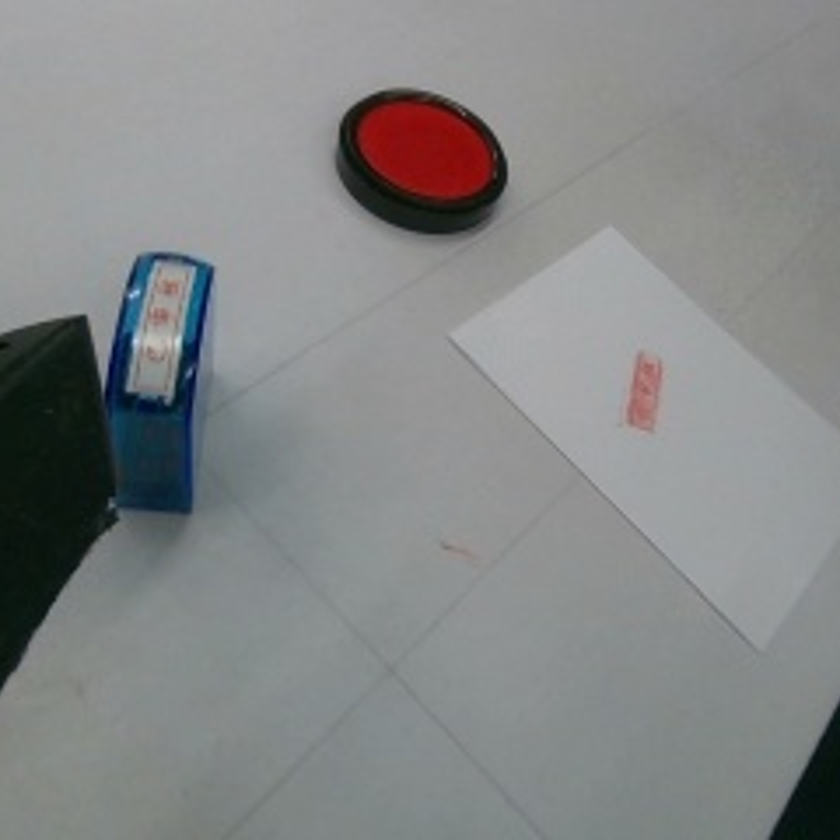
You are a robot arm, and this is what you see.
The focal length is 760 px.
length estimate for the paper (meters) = 0.145
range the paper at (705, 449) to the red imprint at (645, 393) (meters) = 0.029
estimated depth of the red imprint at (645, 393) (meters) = 0.279
